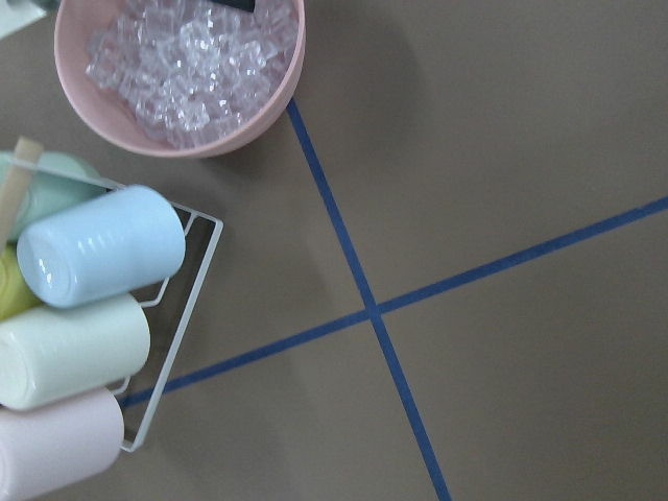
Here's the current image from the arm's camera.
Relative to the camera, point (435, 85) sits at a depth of 43 centimeters.
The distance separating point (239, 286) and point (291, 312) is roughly 5 centimeters.
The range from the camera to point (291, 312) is 44 centimeters.
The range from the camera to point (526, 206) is 41 centimeters.
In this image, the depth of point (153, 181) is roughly 46 centimeters.
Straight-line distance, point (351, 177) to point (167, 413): 27 centimeters.
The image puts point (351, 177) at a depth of 43 centimeters.
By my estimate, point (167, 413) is 45 centimeters from the camera.
